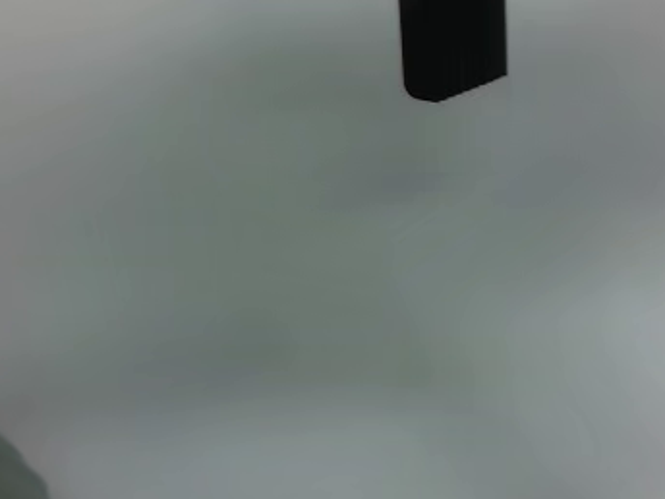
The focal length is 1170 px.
[request] camera to the spot at (491,188) distance pls
I need it in metres.
[reply] 0.248 m.
[request] If I'm looking through this camera, how far away is the spot at (138,223)? I need it in metres.
[reply] 0.258 m.
[request] How far away does the spot at (246,165) sit from the point where this was shot? I need it in metres.
[reply] 0.259 m.
[request] Tell me how far into the scene the spot at (215,124) sits, measured from the camera. I need it in metres.
[reply] 0.264 m.
[request] How far away does the spot at (221,41) sit from the point where this was shot? I need it in metres.
[reply] 0.273 m.
